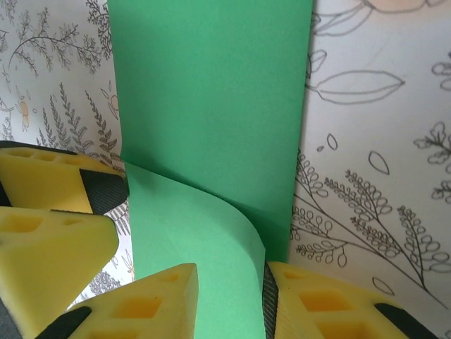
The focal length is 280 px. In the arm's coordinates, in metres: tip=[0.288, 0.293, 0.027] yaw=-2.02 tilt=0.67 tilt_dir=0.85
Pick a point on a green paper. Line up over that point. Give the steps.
Green paper: at (210, 72)
Where the gripper would land: (252, 255)
Error right in the image ≈ -0.018 m
Error up in the image ≈ 0.066 m
Image right, in the arm's axes = (cos(yaw), sin(yaw)) = (cos(-2.02), sin(-2.02)) = (-0.434, -0.901)
Image up, in the arm's axes = (-sin(yaw), cos(yaw)) = (0.901, -0.434)
Move = error right · image right + error up · image up = -0.018 · (-0.434, -0.901) + 0.066 · (0.901, -0.434) = (0.067, -0.012) m
Target = tip + move = (0.288, 0.293) + (0.067, -0.012) = (0.355, 0.281) m
Length of the move = √(0.067² + (-0.012)²) = 0.068 m
Lined up before moving (within 0.02 m)? 0.068 ≥ 0.02, so no
